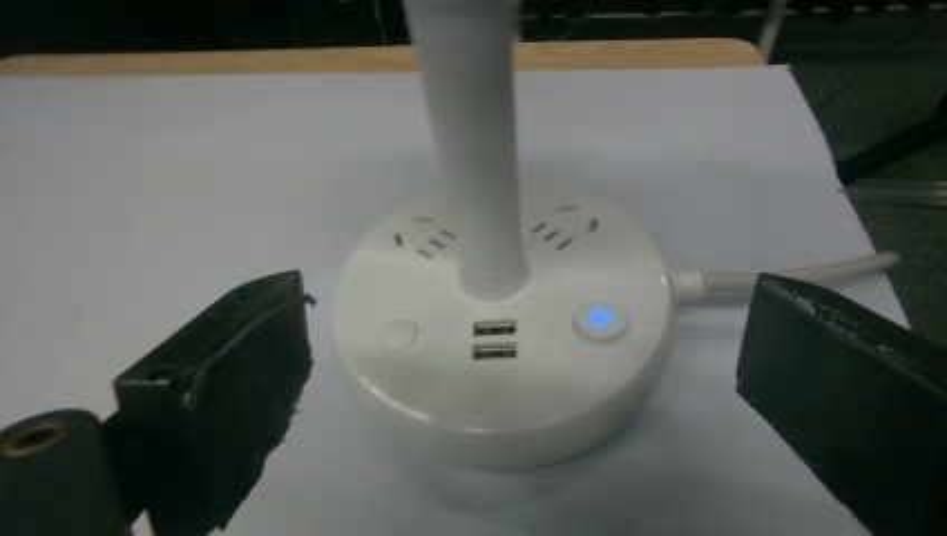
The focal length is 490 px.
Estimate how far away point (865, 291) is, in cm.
18.1
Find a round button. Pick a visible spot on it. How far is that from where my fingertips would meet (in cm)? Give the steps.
Where the fingertips would meet: at (511, 296), depth ≈ 11.2 cm
Round button: at (599, 316), depth ≈ 15.2 cm
Ahead = object depth - fingertip depth = 15.2 - 11.2 = 4.0 cm
Right of the fingertips ≈ 3.1 cm
Down from the fingertips ≈ 0.9 cm
Total distance = √(ahead² + right² + down²) = √(4.0² + 3.1² + 0.9²) = 5.1 cm
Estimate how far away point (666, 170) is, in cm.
24.9
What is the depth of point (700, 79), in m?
0.311
